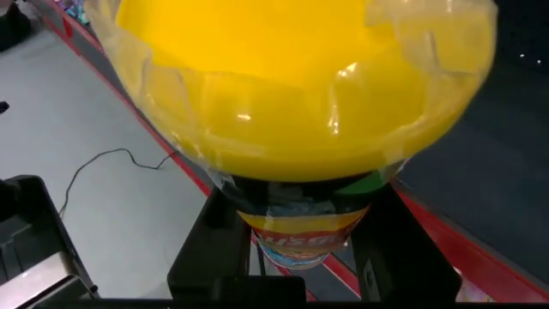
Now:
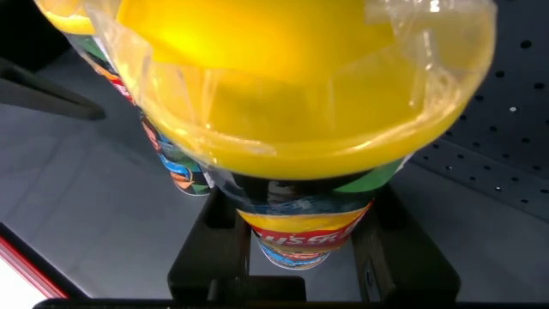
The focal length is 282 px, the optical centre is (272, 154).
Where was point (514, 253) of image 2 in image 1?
out of view
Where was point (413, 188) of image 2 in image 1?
out of view
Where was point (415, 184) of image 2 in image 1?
out of view
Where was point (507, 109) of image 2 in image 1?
out of view
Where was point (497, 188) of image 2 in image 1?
out of view
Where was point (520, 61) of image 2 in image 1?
out of view
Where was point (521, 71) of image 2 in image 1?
out of view
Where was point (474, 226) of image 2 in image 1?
out of view
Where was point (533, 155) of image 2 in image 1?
out of view
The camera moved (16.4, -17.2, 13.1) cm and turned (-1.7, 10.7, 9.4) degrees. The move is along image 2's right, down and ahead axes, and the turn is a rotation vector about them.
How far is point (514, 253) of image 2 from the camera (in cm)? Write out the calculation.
Match in image 1: out of view, so can't triangulate
Depth ≈ 25.4 cm
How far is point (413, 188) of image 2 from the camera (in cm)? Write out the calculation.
Match in image 1: out of view, so can't triangulate
Depth ≈ 29.0 cm
